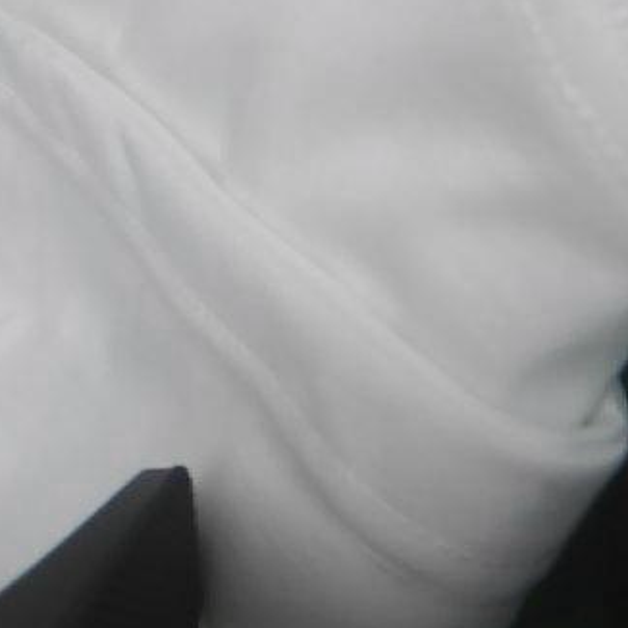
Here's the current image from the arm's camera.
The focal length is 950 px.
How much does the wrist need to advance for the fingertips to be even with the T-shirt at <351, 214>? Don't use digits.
Six millimetres.
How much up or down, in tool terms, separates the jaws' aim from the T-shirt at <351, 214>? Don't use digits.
Up: forty-one millimetres.
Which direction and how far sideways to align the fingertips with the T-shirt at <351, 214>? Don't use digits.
Left: five millimetres.
